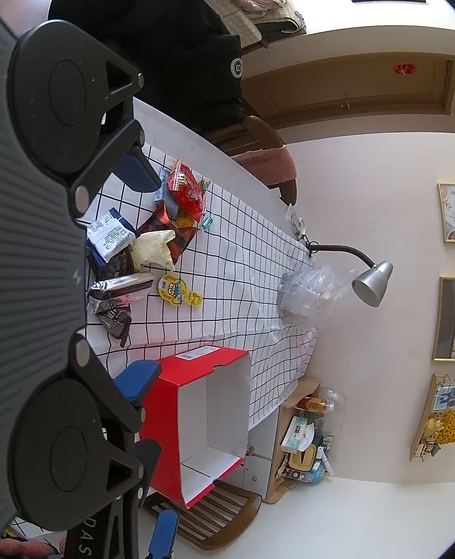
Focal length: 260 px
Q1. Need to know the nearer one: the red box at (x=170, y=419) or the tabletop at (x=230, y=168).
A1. Going with the red box.

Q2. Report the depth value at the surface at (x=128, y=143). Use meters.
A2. Depth: 0.080 meters.

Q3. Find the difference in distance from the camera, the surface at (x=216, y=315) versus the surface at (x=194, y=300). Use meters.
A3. My estimate is 0.079 meters.

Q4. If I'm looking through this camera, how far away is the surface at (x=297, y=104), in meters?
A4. About 2.219 meters.

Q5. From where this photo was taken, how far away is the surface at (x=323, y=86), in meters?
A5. Depth: 1.840 meters.

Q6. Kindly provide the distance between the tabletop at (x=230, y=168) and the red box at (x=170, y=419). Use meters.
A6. It comes to 0.594 meters.

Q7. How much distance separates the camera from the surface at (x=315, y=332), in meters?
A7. That's 1.182 meters.

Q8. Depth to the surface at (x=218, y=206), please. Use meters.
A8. It's about 0.605 meters away.

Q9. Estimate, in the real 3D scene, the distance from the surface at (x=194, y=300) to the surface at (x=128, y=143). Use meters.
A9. Somewhere around 0.452 meters.

